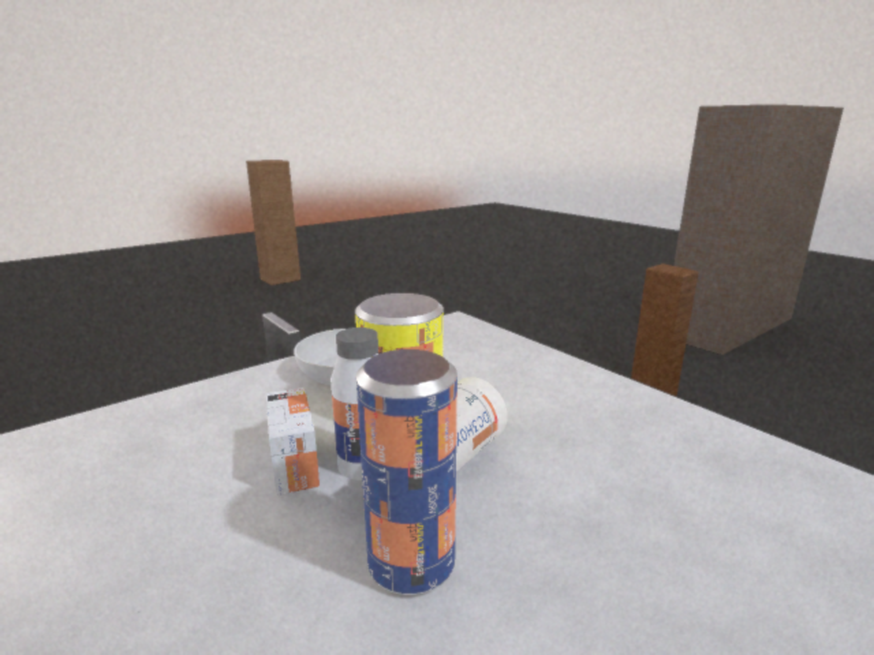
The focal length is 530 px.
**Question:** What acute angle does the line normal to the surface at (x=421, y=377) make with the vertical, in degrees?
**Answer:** 1 deg.

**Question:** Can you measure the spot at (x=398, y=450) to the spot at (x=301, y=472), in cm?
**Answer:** 15.1 centimetres.

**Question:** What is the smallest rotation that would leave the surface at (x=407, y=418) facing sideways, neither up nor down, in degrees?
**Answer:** 0 deg.

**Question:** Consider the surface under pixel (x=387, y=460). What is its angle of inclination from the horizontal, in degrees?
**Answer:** 90 deg.

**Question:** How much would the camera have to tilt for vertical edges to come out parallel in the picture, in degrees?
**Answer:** 21 deg.

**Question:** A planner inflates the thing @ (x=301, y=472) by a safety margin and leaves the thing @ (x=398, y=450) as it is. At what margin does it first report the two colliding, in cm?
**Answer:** 7.7 centimetres.

